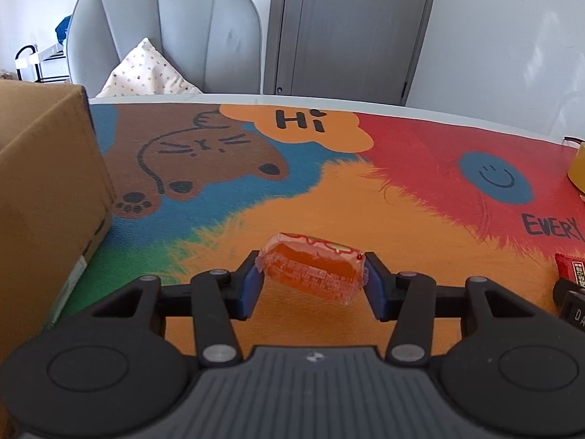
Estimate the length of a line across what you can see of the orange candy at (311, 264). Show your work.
True size ≈ 2.4 cm
Endpoints: (303, 291), (320, 239)
Size in the image = sqrt((320 - 303)^2 + (291 - 239)^2) = 55 px
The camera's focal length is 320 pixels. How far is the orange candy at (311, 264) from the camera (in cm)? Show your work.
Distance = focal length * true size / size in the image = 320 * 2.4 / 55 = 14.0 cm
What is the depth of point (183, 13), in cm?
64.7
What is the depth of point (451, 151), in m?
0.33
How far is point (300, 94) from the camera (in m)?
1.84
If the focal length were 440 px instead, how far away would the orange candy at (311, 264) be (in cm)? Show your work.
Distance = focal length * true size / size in the image = 440 * 2.4 / 55 = 19.2 cm
